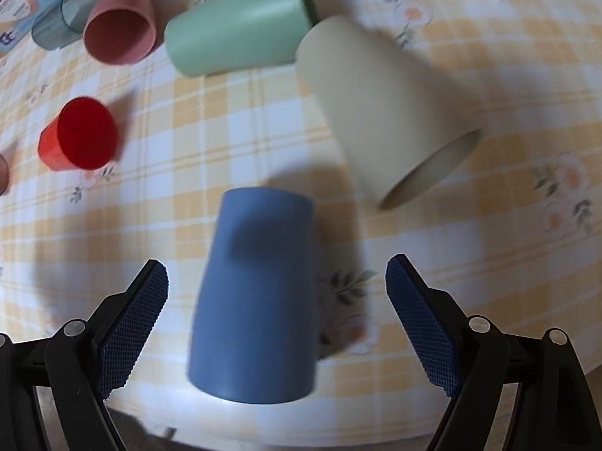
Prompt: How wide does the hand have to open to take the blue cup in mm? Roughly is fine.
Response: about 60 millimetres

Prompt: How far from the camera would you say the blue cup is in mm? Roughly is fine.
Response: about 134 millimetres

